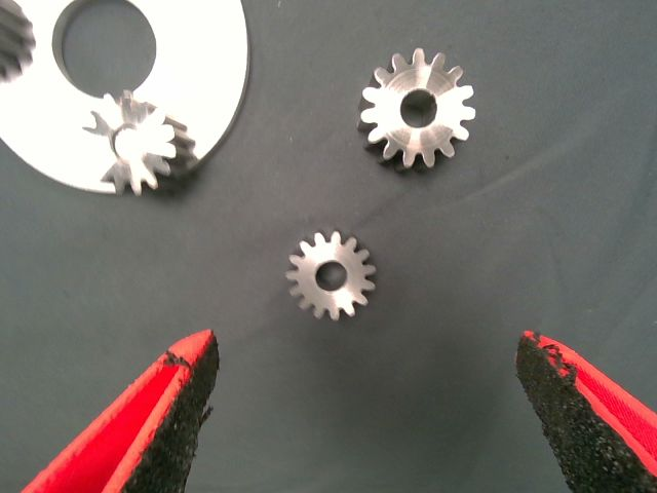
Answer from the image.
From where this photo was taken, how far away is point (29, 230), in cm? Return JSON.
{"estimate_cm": 20}
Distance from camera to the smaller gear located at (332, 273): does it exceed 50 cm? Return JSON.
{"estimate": false}
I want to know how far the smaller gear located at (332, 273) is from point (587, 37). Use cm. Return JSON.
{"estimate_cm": 17}
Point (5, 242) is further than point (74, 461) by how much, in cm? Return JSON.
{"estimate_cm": 14}
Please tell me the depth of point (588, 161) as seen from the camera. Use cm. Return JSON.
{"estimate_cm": 20}
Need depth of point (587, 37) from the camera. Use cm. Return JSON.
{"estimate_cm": 19}
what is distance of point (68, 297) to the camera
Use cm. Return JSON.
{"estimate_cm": 21}
